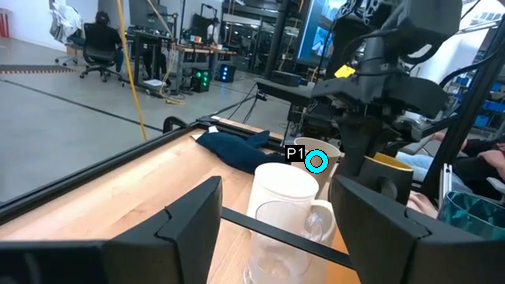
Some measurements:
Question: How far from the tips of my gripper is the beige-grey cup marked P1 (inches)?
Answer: 12.0 in

